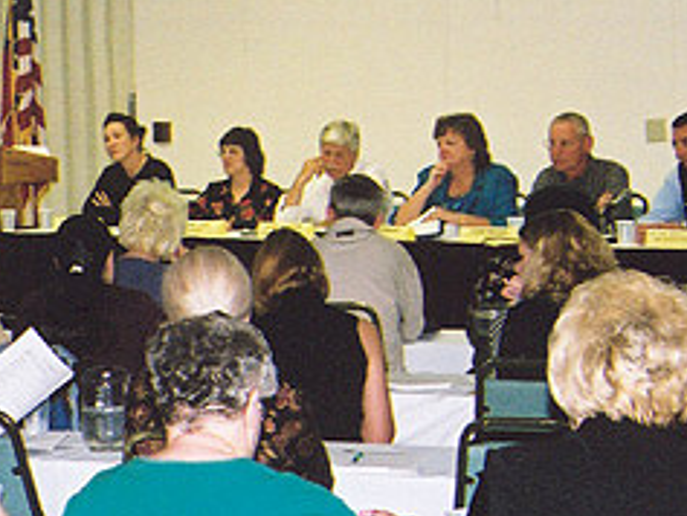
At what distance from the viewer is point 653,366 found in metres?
2.86

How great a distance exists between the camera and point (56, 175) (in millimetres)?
10882

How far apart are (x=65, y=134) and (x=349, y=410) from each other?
767cm

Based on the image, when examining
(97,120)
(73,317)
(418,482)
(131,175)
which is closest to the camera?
(418,482)

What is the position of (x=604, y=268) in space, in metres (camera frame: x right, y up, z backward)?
(0.76, -0.03, -5.54)

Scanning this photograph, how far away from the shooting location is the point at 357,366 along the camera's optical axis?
506 centimetres

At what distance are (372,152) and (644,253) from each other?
3.77 m

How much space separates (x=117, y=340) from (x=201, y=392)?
256 centimetres

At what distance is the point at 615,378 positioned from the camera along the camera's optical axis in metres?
2.87

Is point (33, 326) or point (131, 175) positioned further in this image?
point (131, 175)

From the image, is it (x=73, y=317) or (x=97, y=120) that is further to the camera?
(x=97, y=120)

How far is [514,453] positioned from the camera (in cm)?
280

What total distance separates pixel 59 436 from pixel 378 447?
905 millimetres

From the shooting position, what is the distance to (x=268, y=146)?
39.4 ft

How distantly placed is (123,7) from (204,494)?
32.0 feet

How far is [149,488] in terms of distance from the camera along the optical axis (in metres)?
2.82

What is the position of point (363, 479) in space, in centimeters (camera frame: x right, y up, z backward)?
(5, -52, -441)

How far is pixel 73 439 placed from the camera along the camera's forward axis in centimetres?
500

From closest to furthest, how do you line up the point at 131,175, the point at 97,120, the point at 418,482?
1. the point at 418,482
2. the point at 131,175
3. the point at 97,120

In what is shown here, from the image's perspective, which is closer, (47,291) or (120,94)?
(47,291)

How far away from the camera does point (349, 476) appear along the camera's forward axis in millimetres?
4416

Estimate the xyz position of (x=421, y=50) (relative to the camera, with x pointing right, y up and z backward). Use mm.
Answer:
(470, 1245, -11420)

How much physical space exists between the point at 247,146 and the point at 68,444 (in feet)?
15.8
